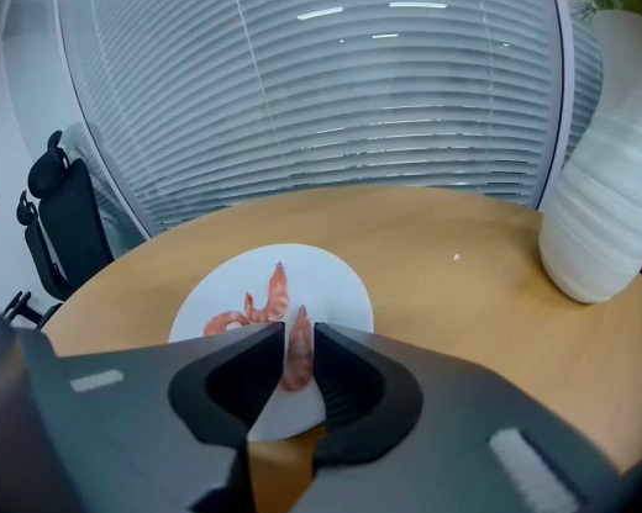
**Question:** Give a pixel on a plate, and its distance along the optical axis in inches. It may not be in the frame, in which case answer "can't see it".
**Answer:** (338, 289), 5.3 inches

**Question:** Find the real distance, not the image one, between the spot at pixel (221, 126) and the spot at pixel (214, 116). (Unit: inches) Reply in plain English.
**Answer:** The real-world distance between the spot at pixel (221, 126) and the spot at pixel (214, 116) is approximately 0.9 inches.

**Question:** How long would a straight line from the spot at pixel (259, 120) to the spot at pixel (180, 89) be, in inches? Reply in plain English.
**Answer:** Going straight from the spot at pixel (259, 120) to the spot at pixel (180, 89) covers 6.8 inches.

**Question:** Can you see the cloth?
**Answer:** no

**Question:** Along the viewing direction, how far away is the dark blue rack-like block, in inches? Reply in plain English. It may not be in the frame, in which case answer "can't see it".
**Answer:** can't see it

